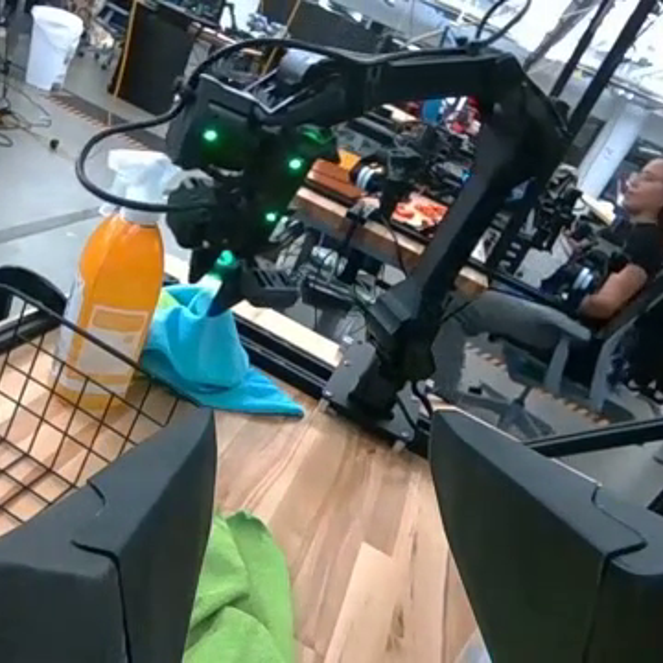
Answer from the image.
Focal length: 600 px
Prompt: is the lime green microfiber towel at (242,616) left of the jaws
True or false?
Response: True.

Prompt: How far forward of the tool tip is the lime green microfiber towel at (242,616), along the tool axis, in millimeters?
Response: 223mm.

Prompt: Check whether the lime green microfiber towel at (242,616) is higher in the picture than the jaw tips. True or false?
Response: False.

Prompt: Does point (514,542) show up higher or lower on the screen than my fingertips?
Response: Lower.

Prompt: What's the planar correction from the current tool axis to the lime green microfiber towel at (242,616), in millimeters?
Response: Left: 35mm and down: 265mm.

